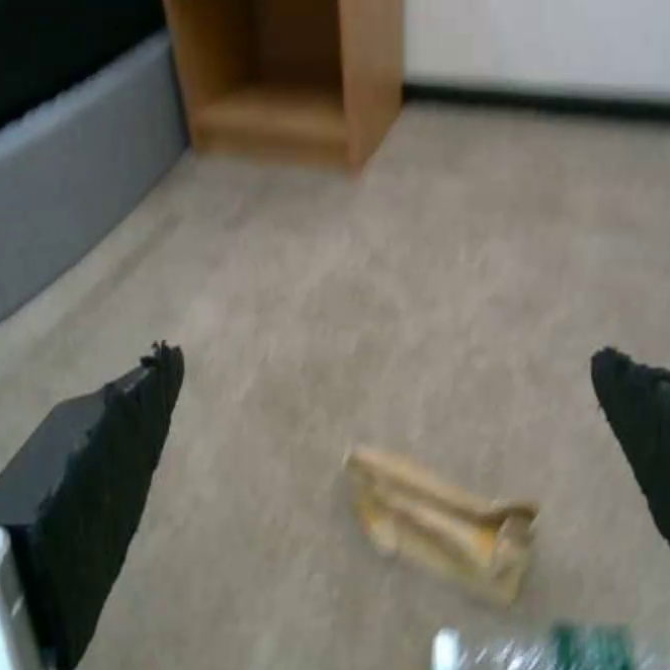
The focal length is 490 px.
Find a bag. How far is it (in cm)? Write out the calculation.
Pixel: (447, 521)
Endpoints: (352, 496), (530, 559)
Span in the image = sqrt((530 - 352)**2 + (559 - 496)**2) = 189 px
Real span ~ 17.6 cm
Distance = focal length * real span / span in the image = 490 * 17.6 / 189 = 45.6 cm
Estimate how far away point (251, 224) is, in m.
0.915
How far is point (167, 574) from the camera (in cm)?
50.1
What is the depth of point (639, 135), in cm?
100.3
